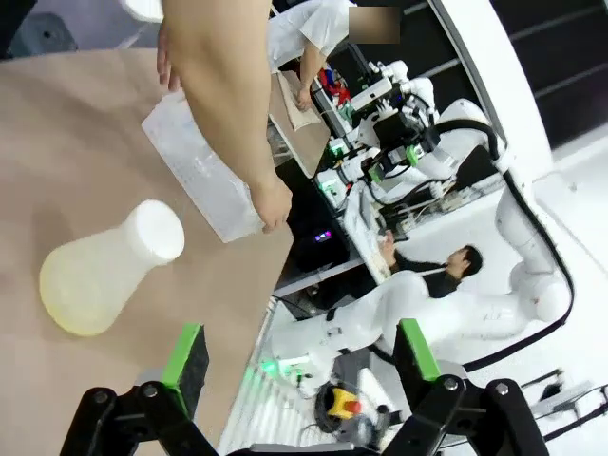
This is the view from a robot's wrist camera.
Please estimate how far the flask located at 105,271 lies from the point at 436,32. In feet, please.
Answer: 14.5
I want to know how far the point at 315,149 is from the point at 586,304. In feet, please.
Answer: 8.0
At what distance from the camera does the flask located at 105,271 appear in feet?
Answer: 0.8
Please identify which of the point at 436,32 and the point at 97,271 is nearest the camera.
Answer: point at 97,271
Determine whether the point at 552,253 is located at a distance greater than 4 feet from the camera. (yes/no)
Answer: No.
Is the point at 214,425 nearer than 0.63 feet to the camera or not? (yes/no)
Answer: No.
